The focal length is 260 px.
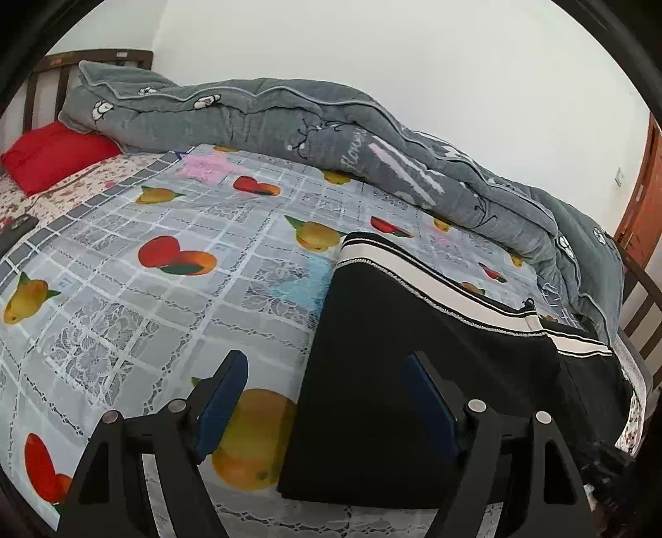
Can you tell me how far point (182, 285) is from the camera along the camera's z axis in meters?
0.186

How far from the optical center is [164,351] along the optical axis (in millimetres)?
138

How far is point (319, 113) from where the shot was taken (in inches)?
18.55

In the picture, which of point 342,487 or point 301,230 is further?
point 301,230

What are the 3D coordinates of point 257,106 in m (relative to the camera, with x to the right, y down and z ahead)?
(-0.156, -0.402, 0.450)

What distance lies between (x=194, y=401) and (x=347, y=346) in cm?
10.8

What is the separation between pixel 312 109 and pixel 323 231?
0.355m

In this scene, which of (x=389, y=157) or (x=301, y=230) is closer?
(x=301, y=230)

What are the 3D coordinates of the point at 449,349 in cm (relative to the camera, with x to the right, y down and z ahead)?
(10.1, 5.1, 18.9)

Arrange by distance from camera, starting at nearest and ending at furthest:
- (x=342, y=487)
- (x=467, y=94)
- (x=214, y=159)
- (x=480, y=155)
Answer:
(x=342, y=487) < (x=214, y=159) < (x=467, y=94) < (x=480, y=155)

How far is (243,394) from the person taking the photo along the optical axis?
0.137 m

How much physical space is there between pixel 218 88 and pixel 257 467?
65.9 centimetres

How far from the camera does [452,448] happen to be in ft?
0.199

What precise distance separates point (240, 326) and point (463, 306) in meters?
0.221

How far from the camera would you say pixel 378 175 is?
18.19 inches

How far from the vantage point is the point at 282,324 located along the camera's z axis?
18.9 cm

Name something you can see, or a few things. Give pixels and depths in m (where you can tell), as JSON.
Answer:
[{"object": "red pillow", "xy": [58, 153]}, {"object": "wooden headboard", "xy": [63, 84]}, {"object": "fruit-print sheet", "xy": [166, 257], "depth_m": 0.205}, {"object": "grey quilt", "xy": [290, 124], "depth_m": 0.460}, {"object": "white-striped waistband", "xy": [435, 286], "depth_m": 0.251}]

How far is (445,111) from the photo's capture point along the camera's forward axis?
23.51 inches
